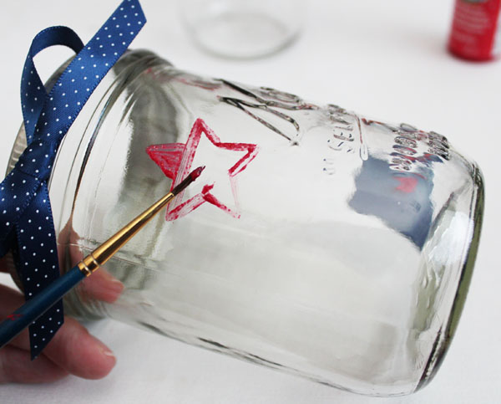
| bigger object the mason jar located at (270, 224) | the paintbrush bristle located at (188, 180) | The mason jar |
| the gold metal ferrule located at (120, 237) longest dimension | 3.2 cm |
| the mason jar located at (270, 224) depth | 28.0 cm |
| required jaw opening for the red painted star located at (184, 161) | 2.6 cm |
